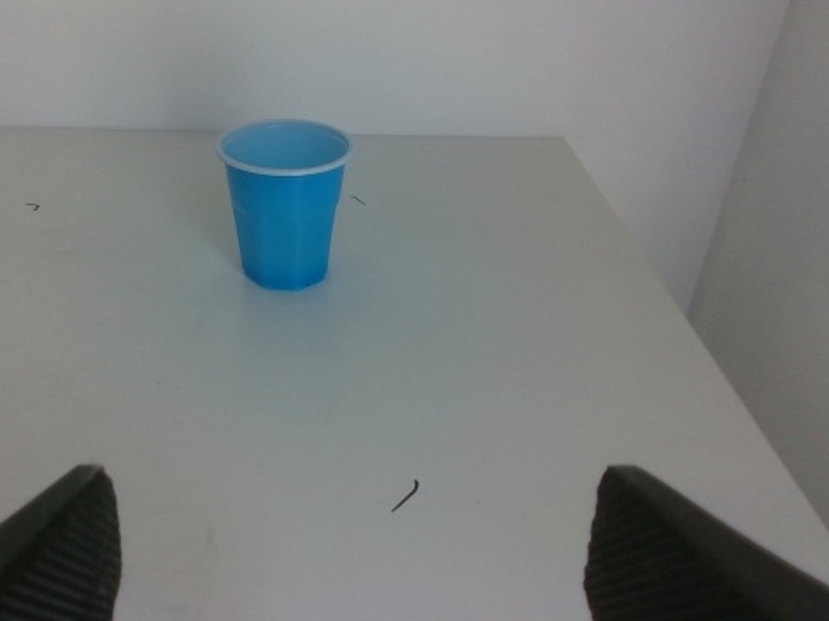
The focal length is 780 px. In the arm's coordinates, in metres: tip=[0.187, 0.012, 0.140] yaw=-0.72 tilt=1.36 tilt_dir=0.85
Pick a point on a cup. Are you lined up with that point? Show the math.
Cup: at (285, 156)
Going straight down, the gripper lands: below the image
Error right in the image ~ -0.026 m
Error up in the image ~ 0.334 m
Image right, in the arm's axes = (cos(yaw), sin(yaw)) = (cos(-0.72), sin(-0.72)) = (0.752, -0.659)
Image up, in the arm's axes = (-sin(yaw), cos(yaw)) = (0.659, 0.752)
Move = error right * image right + error up * image up = -0.026 * (0.752, -0.659) + 0.334 * (0.659, 0.752) = (0.201, 0.268) m
Goal = tip + move = (0.187, 0.012) + (0.201, 0.268) = (0.388, 0.280) m
Length of the move = sqrt(0.201**2 + 0.268**2) = 0.335 m
Lined up (within 0.02 m)? 0.335 >= 0.02, so no
